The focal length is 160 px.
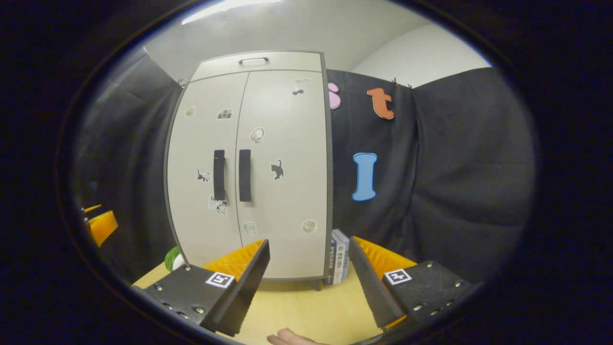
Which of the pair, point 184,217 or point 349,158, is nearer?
point 184,217

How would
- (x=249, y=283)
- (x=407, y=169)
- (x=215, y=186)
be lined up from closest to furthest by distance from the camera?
(x=249, y=283)
(x=215, y=186)
(x=407, y=169)

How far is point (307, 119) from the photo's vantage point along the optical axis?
1.367 feet

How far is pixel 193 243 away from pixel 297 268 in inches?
14.96

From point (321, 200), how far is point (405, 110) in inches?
38.52

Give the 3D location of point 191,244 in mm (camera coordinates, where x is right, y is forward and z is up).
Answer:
(-405, 367, -268)

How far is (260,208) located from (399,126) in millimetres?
1013

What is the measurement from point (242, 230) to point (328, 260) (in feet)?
1.028

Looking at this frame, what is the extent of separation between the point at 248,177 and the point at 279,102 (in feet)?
0.865

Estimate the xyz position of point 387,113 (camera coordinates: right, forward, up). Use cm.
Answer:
(55.0, 86.8, 48.7)

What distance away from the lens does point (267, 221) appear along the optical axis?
0.414 meters

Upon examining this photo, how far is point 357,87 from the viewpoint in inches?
33.88

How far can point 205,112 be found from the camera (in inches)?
14.43

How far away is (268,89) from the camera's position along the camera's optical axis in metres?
0.398

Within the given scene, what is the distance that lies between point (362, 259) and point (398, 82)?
1.510 m

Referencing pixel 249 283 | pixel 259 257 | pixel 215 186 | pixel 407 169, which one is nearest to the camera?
pixel 249 283

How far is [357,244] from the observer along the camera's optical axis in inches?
5.08

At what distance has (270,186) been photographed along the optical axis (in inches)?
16.10

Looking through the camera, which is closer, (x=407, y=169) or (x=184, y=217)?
(x=184, y=217)

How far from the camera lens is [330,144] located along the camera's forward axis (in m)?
0.424

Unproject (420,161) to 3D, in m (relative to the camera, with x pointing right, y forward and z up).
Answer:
(0.765, 0.828, 0.112)

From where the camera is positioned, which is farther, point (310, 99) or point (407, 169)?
point (407, 169)

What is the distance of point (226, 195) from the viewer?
0.389m
